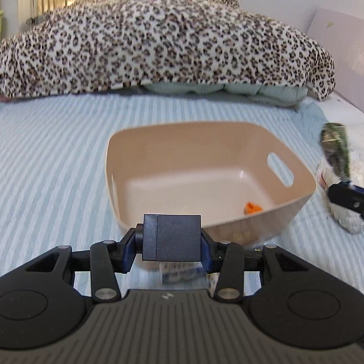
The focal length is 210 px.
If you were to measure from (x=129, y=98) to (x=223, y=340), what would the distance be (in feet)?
2.272

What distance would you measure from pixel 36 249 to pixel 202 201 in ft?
0.966

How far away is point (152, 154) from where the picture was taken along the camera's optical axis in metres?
0.366

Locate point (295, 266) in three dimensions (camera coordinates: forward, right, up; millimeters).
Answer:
(78, 51, -37)

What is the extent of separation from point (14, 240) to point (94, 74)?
55.9cm

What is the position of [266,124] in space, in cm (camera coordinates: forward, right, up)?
(62.5, 27.7, 18.7)

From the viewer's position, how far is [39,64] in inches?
20.43

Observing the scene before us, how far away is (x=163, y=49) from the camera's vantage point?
1.818 ft

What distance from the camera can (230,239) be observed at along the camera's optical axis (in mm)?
250

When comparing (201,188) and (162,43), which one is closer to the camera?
(201,188)

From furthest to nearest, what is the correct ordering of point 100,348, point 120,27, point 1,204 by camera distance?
point 120,27 → point 1,204 → point 100,348

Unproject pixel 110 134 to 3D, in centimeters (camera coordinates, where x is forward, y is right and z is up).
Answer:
(48.1, -17.4, 11.7)

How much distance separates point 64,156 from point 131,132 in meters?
0.191

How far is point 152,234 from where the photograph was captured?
121 millimetres

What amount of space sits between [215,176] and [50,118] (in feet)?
1.618

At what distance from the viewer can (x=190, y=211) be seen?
358 millimetres

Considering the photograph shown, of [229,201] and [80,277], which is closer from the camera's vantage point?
[80,277]

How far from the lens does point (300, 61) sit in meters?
0.593

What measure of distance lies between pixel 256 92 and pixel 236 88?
0.300 ft

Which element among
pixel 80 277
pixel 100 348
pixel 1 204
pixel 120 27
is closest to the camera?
pixel 100 348

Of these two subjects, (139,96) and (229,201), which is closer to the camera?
(229,201)

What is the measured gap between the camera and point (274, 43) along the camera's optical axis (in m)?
0.569

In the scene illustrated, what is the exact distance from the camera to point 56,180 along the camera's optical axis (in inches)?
13.84
